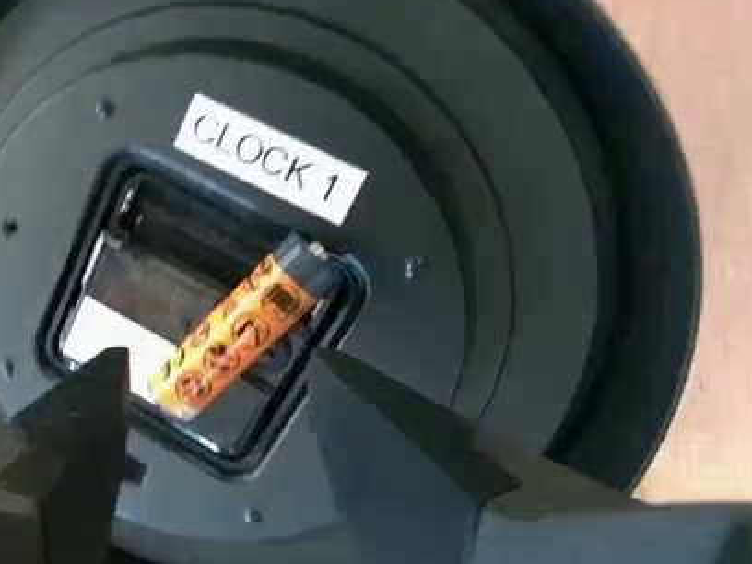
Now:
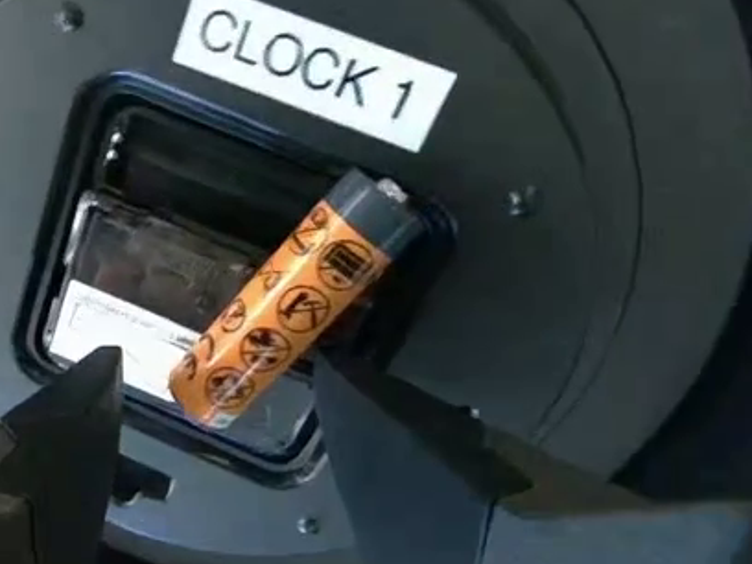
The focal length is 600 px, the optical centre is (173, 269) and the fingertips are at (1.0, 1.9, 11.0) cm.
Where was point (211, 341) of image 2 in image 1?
[182, 352]
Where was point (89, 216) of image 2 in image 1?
[102, 250]
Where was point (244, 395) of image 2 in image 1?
[204, 394]
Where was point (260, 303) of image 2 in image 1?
[220, 325]
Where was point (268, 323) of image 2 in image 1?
[224, 340]
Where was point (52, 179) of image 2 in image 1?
[79, 221]
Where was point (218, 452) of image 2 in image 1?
[184, 447]
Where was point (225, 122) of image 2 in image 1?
[206, 192]
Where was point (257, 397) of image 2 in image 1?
[214, 397]
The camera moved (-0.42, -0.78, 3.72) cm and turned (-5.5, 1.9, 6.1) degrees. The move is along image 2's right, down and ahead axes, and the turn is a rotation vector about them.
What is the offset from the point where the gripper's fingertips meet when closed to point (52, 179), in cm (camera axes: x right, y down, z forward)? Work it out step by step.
In image 1: (79, 221)
Lens distortion: too large to triangulate
Estimated depth ≈ 10.5 cm
Right of the camera = (x − centre x) × depth ÷ focal length = (52 − 173) × 10.5 ÷ 600 = -2.1 cm
Down from the camera = (y − centre y) × depth ÷ focal length = (179 − 269) × 10.5 ÷ 600 = -1.6 cm
Offset = (right, down, depth) − fingertips = (-2.1, -1.6, 10.5) − (1.0, 1.9, 11.0) = (-3.1, -3.5, -0.5) cm
Between the fingers? no
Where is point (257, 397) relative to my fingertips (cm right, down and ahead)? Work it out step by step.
In image 1: (214, 397)
Lens distortion: small
With the camera's turn undone = (214, 397) rotated by (5.5, -1.9, -6.1) degrees = (204, 334)
Shift in y = 334 − 397 = -63 px
Pixels from centre = 334 − 269 = 65 px
Depth = (focal length × move down − pixels from centre × move ahead) ÷ shift = (600 × (-0.78) − 65 × 3.72) ÷ (-63) = (-468 − 241.8) ÷ (-63) = -709.8 ÷ (-63) = 11.3 cm
Right of the camera = (x − centre x) × depth ÷ focal length = (257 − 173) × 11.3 ÷ 600 = 1.6 cm
Down from the camera = (y − centre y) × depth ÷ focal length = (397 − 269) × 11.3 ÷ 600 = 2.4 cm
Offset = (right, down, depth) − fingertips = (1.6, 2.4, 11.3) − (1.0, 1.9, 11.0) = (0.6, 0.5, 0.3) cm
Between the fingers? yes
